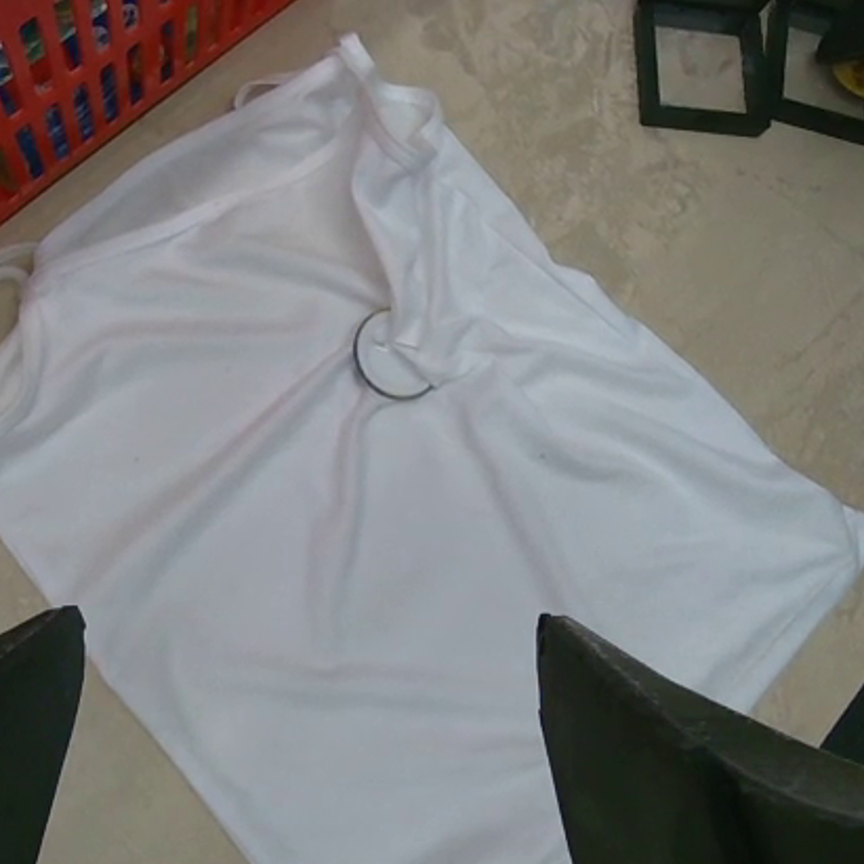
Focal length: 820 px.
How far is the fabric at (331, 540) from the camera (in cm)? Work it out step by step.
Actual span ≈ 28.6 cm
Edge pixels: (150, 730), (585, 277)
Apparent span = √((585 − 150)² + (730 − 277)²) = 628 px
Distance from the camera = focal length × actual span / apparent span = 820 × 28.6 / 628 = 37.3 cm
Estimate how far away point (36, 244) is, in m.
0.362
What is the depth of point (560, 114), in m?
0.423
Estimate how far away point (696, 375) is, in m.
0.401
